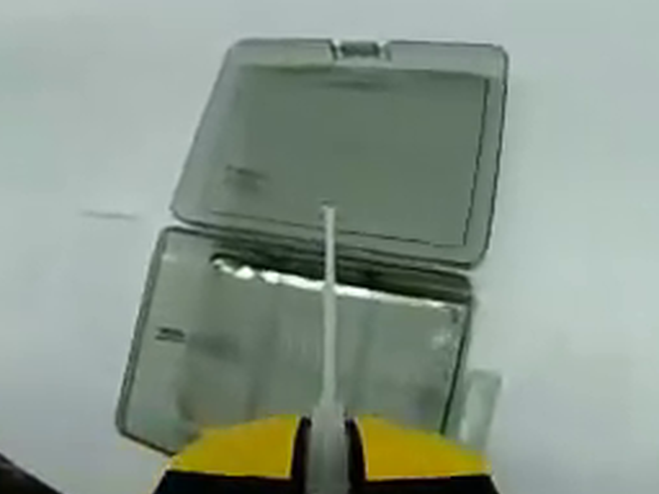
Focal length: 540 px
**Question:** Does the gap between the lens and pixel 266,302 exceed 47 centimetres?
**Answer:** No.

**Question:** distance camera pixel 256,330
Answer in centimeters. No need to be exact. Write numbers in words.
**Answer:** Thirty centimetres.

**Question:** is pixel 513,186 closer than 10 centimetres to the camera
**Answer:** No.

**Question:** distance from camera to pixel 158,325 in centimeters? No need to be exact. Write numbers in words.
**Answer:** Twenty-eight centimetres.

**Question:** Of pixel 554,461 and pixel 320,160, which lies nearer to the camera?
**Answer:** Pixel 554,461.

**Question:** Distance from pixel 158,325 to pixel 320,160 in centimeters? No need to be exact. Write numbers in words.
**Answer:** Twelve centimetres.

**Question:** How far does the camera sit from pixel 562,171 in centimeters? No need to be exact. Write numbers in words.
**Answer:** Twenty-six centimetres.

